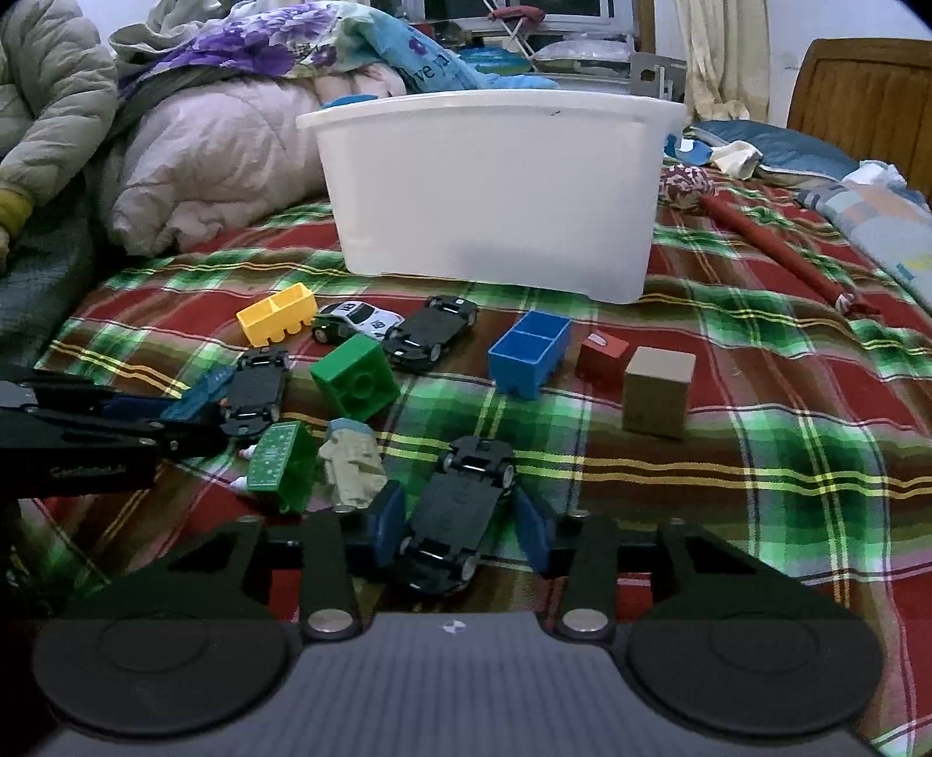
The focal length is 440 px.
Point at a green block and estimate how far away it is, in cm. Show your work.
Location: (354, 377)
Endpoints: (338, 347), (378, 411)
Size in the image = √((378 − 338)² + (411 − 347)²) = 75 px
Actual size ≈ 3.6 cm
Depth = focal length × actual size / size in the image = 440 × 3.6 / 75 = 21.1 cm
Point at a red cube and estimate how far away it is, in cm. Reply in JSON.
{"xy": [603, 358], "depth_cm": 20.9}
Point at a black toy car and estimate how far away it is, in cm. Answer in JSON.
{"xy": [419, 340], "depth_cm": 22.4}
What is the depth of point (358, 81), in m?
0.52
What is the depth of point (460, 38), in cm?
203.7
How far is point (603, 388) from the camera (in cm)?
21.1
